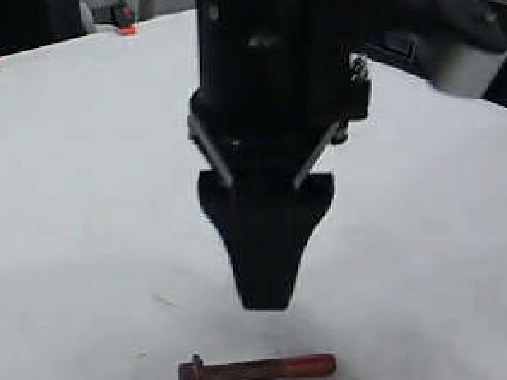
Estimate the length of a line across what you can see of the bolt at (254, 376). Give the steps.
Physical size ≈ 6.5 cm
Edges: (178, 376), (317, 376)
Apparent size = 317 - 178 = 139 px
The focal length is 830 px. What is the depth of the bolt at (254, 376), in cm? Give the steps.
Depth = focal length * physical size / apparent size = 830 * 6.5 / 139 = 38.8 cm
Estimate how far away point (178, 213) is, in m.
0.517
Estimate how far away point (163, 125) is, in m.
0.624
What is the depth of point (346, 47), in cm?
30.2
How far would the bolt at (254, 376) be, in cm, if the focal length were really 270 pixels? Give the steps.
Depth = focal length * physical size / apparent size = 270 * 6.5 / 139 = 12.6 cm
